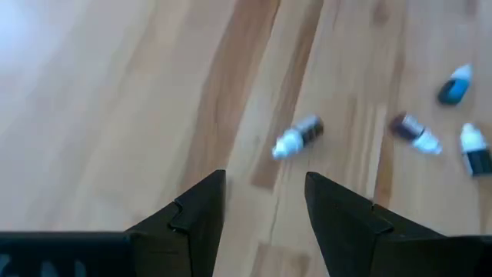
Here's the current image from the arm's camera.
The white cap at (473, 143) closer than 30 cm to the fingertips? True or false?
true

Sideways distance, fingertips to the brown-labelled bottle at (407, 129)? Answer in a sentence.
With respect to the gripper tips, the lateral displacement of the brown-labelled bottle at (407, 129) is 13.5 cm right.

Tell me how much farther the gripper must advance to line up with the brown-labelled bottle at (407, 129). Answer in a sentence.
Along where the gripper points, the separation between its tips and the brown-labelled bottle at (407, 129) is 11.9 cm.

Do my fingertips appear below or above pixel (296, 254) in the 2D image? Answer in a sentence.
In the 2D image, the fingertips are above pixel (296, 254).

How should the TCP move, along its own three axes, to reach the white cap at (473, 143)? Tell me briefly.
Shift 20.0 cm right, 2.5 cm down and 11.9 cm forward.

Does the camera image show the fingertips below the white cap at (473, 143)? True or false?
True.

